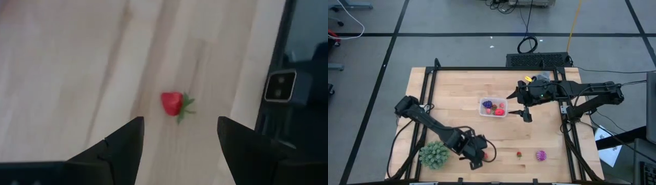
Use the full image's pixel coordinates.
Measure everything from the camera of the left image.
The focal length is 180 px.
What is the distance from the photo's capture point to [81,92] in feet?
0.767

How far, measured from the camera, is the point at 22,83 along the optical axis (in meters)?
0.225

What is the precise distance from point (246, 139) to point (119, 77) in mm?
196

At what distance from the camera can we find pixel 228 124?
9.2 centimetres

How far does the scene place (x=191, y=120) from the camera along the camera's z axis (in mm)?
251

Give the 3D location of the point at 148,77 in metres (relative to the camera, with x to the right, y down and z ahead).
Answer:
(-0.022, -0.020, 0.245)

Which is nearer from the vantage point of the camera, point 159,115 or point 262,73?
point 159,115

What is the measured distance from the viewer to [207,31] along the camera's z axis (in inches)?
10.17

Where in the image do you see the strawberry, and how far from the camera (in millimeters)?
(173, 103), 222 millimeters

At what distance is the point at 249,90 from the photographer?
264mm

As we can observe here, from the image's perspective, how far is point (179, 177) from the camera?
24.7 cm

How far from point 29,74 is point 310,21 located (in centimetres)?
42.1

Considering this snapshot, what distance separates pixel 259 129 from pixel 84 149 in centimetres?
25.1

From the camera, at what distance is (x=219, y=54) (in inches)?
10.21

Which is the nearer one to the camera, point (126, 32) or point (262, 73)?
point (126, 32)

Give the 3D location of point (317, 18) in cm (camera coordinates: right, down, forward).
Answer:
(24.8, -11.9, 28.2)

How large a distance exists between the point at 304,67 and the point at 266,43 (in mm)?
76
